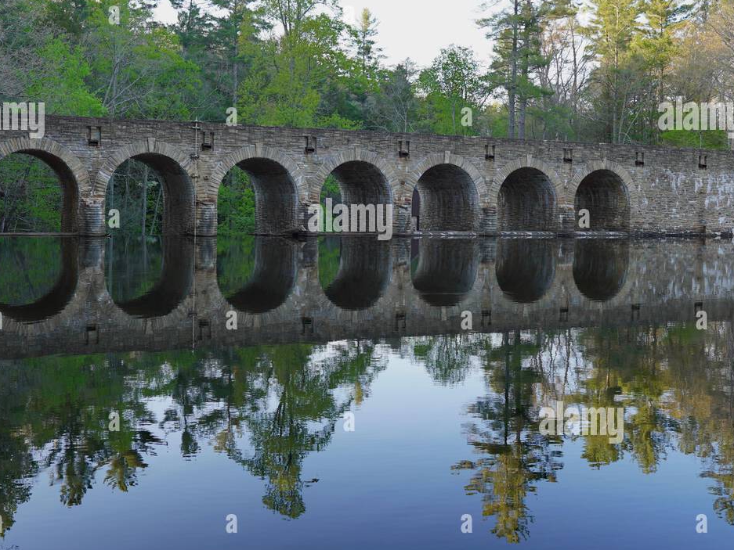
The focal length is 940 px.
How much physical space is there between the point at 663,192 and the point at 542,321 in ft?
100

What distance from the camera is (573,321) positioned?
41.9ft

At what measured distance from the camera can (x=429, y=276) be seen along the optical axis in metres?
19.6

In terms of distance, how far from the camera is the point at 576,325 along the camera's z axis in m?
12.3

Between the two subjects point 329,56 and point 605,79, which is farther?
point 605,79

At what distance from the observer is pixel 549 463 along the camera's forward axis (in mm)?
6151

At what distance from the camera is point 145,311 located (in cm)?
1297

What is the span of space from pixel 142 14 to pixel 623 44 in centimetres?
2839

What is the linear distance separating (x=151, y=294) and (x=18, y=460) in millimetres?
9429

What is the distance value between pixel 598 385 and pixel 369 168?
28.5 m

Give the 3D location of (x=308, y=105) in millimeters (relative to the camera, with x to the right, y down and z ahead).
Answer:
(-2899, -8384, 46011)

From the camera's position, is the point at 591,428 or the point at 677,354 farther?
the point at 677,354

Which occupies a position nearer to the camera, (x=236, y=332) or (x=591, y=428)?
(x=591, y=428)

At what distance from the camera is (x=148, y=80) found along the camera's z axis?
4541 centimetres

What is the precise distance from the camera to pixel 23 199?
42.1 meters

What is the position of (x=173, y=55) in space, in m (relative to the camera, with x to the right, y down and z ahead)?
(-9.83, -11.18, 47.24)

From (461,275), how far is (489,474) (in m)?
14.2

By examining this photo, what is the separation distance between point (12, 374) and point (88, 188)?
2322 cm

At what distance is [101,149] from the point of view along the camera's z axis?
30.6 m

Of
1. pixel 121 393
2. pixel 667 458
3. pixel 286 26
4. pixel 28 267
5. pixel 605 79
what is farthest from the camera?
pixel 605 79

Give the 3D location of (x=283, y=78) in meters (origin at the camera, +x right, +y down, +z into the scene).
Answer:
(-4.08, -9.66, 45.78)

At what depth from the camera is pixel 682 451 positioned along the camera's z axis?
647 centimetres

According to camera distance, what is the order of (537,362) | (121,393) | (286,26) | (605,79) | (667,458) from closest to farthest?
1. (667,458)
2. (121,393)
3. (537,362)
4. (286,26)
5. (605,79)
